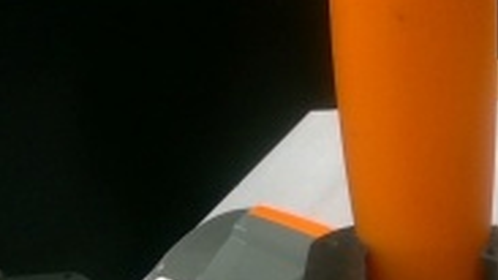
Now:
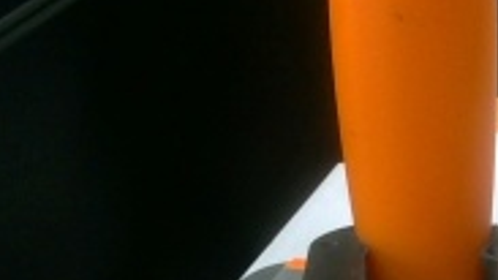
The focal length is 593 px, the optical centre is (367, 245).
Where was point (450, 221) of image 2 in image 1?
moved
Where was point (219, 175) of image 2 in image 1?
[196, 101]
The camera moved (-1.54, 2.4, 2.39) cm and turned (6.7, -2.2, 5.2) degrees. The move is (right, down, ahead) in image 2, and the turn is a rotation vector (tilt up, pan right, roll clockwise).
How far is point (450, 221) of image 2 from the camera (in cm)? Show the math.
In image 1: it moved, so can't triangulate
Depth by eye ≈ 9.2 cm
